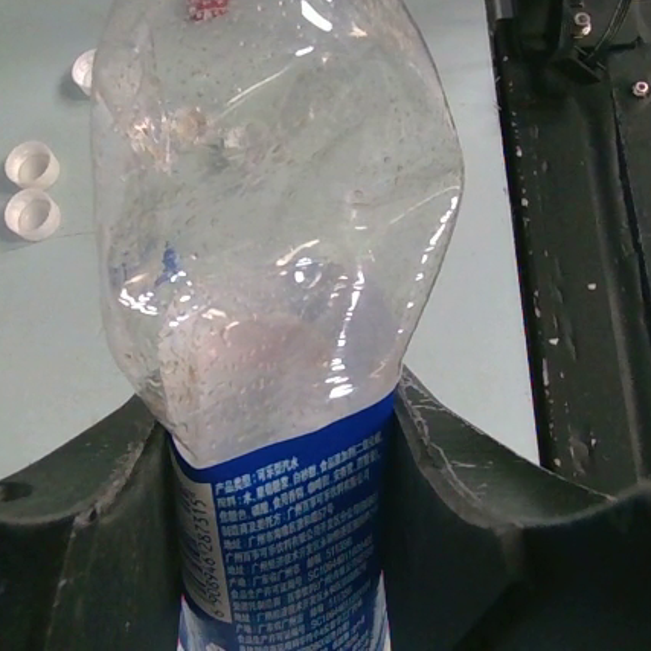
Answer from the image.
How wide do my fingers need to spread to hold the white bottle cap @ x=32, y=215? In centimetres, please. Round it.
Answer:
The white bottle cap @ x=32, y=215: about 4 cm.
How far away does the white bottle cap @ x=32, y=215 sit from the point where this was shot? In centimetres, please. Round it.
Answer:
It's 42 cm away.
